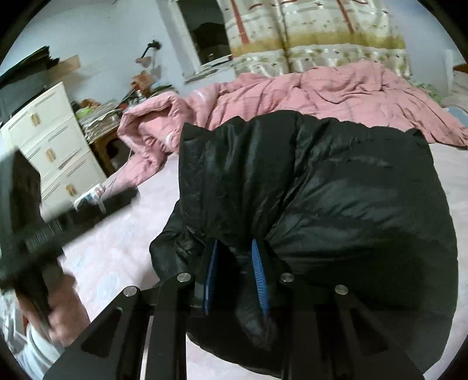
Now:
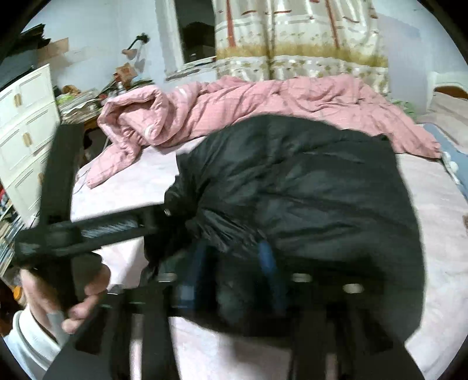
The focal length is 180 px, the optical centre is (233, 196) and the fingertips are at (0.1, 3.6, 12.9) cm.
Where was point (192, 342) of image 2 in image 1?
[208, 360]
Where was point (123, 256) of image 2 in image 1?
[137, 260]
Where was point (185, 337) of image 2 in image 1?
[201, 355]
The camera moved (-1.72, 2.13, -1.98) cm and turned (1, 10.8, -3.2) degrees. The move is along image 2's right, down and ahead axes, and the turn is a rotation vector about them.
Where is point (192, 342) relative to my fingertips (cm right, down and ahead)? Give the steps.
Match in image 1: (208, 360)
Lens distortion: large, but it has little effect on this depth
Without the rotation = (208, 360) rotated by (-1, -10.8, 3.2) degrees = (161, 372)
Parallax in x = 161 − 192 = -31 px
Pixels from centre = 161 − 233 = -72 px
Depth = (focal length × move right − pixels from centre × move ahead) / parallax = (180 × (-1.72) − (-72) × (-1.98)) / (-31) = (-309.6 − 142.56) / (-31) = -452.16 / (-31) = 14.6 cm
Right of the camera ≈ -4.5 cm
Down from the camera ≈ 16.0 cm
From the fingertips = (right, down, depth) − fingertips = (-4.5, 16.0, 14.6) − (0.1, 3.6, 12.9) = (-4.6, 12.4, 1.7) cm
Would closing now pinch that exact spot? no
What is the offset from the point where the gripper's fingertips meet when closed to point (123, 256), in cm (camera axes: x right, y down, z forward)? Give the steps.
Match in image 1: (137, 260)
Lens distortion: too large to triangulate
Depth ≈ 24.1 cm
Right of the camera ≈ -17.9 cm
Down from the camera ≈ 9.6 cm
From the fingertips = (right, down, depth) − fingertips = (-17.9, 9.6, 24.1) − (0.1, 3.6, 12.9) = (-18.0, 6.0, 11.2) cm
Would closing now pinch that exact spot? no
